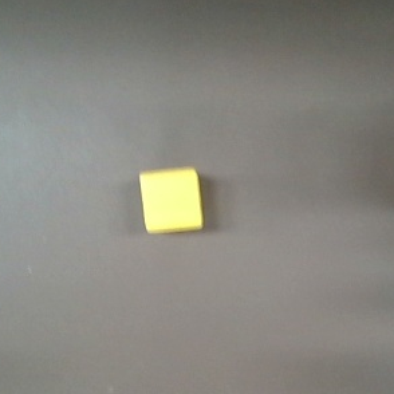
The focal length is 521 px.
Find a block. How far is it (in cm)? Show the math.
Position in the image: (169, 200)
Edge pixels: (168, 169), (174, 231)
Size in pixels = sqrt((174 - 168)^2 + (231 - 169)^2) = 62 px
Actual size: about 5.4 cm
Distance from the camera = focal length * actual size / size in pixels = 521 * 5.4 / 62 = 45.4 cm
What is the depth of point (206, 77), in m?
0.488
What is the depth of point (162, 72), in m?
0.489
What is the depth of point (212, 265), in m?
0.509
